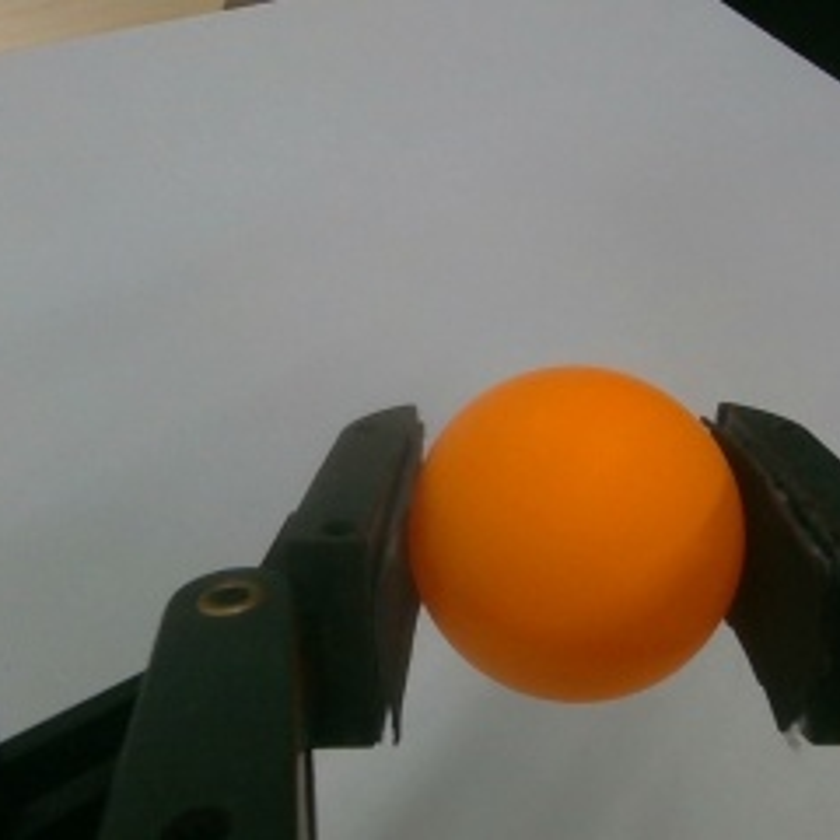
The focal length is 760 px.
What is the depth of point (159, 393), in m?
0.21
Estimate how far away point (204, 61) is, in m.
0.29
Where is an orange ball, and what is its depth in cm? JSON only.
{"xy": [579, 526], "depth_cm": 6.8}
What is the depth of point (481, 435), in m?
0.07
